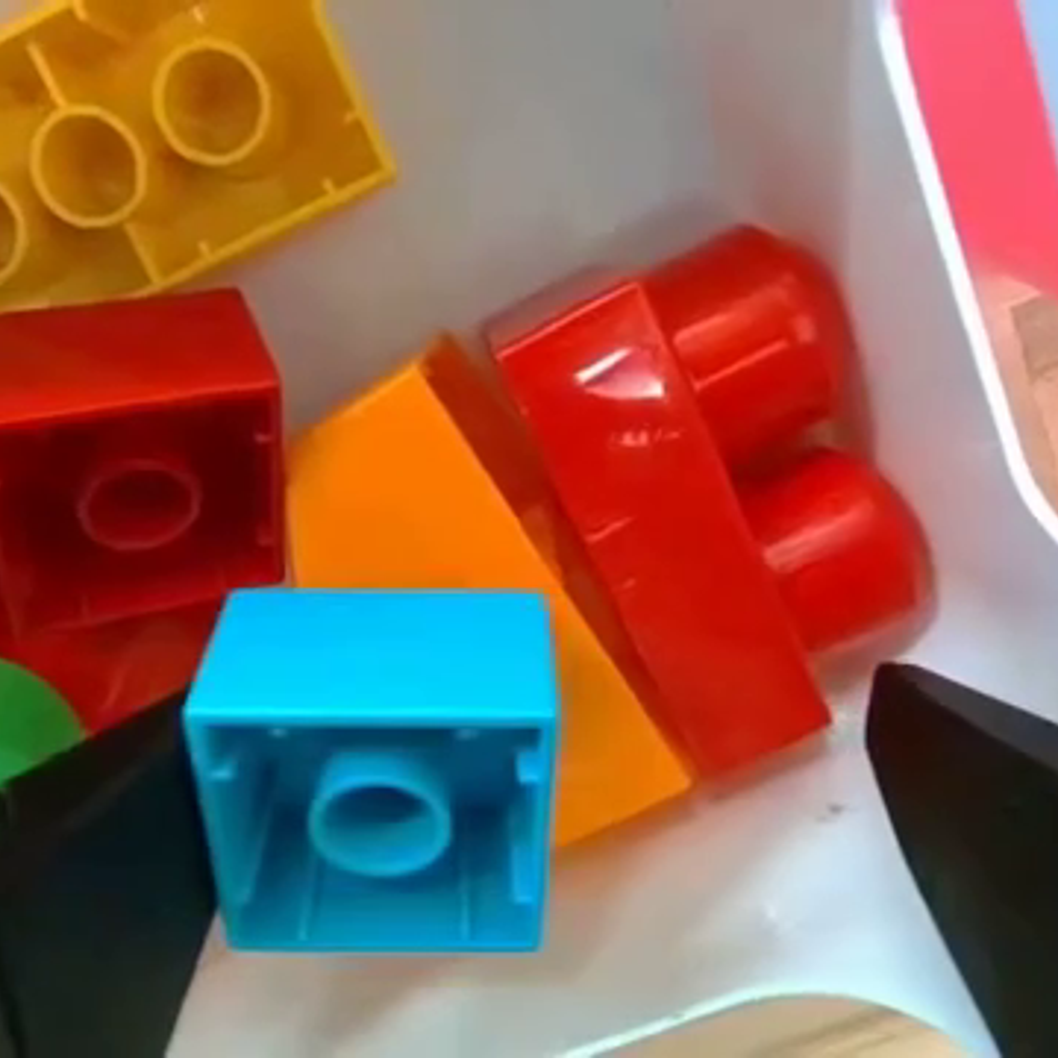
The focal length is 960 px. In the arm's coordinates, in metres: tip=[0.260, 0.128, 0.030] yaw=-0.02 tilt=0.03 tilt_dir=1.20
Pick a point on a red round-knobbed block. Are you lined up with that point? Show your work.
Red round-knobbed block: pixel (712, 468)
Where the gripper would land: (563, 676)
Error right in the picture ≈ 0.017 m
Error up in the picture ≈ 0.024 m
Picture right, in the arm's axes = (cos(yaw), sin(yaw)) = (cos(-0.02), sin(-0.02)) = (1.000, -0.020)
Picture up, in the arm's axes = (-sin(yaw), cos(yaw)) = (0.020, 1.000)
Move = error right × picture right + error up × picture up = 0.017 × (1.000, -0.020) + 0.024 × (0.020, 1.000) = (0.017, 0.024) m
Target = tip + move = (0.260, 0.128) + (0.017, 0.024) = (0.277, 0.152) m
Length of the move = √(0.017² + 0.024²) = 0.029 m
Lined up (within 0.02 m)? 0.029 ≥ 0.02, so no
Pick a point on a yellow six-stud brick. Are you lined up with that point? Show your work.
Yellow six-stud brick: pixel (92, 177)
Where the gripper would land: (563, 676)
Error right in the picture ≈ -0.055 m
Error up in the picture ≈ 0.058 m
Picture right, in the arm's axes = (cos(yaw), sin(yaw)) = (cos(-0.02), sin(-0.02)) = (1.000, -0.020)
Picture up, in the arm's axes = (-sin(yaw), cos(yaw)) = (0.020, 1.000)
Move = error right × picture right + error up × picture up = -0.055 × (1.000, -0.020) + 0.058 × (0.020, 1.000) = (-0.054, 0.059) m
Target = tip + move = (0.260, 0.128) + (-0.054, 0.059) = (0.206, 0.187) m
Length of the move = √((-0.054)² + 0.059²) = 0.080 m
Lined up (within 0.02 m)? 0.080 ≥ 0.02, so no
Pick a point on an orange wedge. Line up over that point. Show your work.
Orange wedge: pixel (415, 506)
Where the gripper would land: (563, 676)
Error right in the picture ≈ -0.017 m
Error up in the picture ≈ 0.021 m
Picture right, in the arm's axes = (cos(yaw), sin(yaw)) = (cos(-0.02), sin(-0.02)) = (1.000, -0.020)
Picture up, in the arm's axes = (-sin(yaw), cos(yaw)) = (0.020, 1.000)
Move = error right × picture right + error up × picture up = -0.017 × (1.000, -0.020) + 0.021 × (0.020, 1.000) = (-0.017, 0.021) m
Target = tip + move = (0.260, 0.128) + (-0.017, 0.021) = (0.243, 0.149) m
Length of the move = √((-0.017)² + 0.021²) = 0.027 m
Lined up before moving (within 0.02 m)? 0.027 ≥ 0.02, so no
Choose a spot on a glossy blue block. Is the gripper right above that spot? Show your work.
Glossy blue block: pixel (377, 771)
Where the gripper would land: (563, 676)
Error right in the picture ≈ -0.020 m
Error up in the picture ≈ 0.004 m
Picture right, in the arm's axes = (cos(yaw), sin(yaw)) = (cos(-0.02), sin(-0.02)) = (1.000, -0.020)
Picture up, in the arm's axes = (-sin(yaw), cos(yaw)) = (0.020, 1.000)
Move = error right × picture right + error up × picture up = -0.020 × (1.000, -0.020) + 0.004 × (0.020, 1.000) = (-0.020, 0.004) m
Target = tip + move = (0.260, 0.128) + (-0.020, 0.004) = (0.240, 0.132) m
Length of the move = √((-0.020)² + 0.004²) = 0.02040 m
Lined up (within 0.02 m)? 0.02040 ≥ 0.02, so no
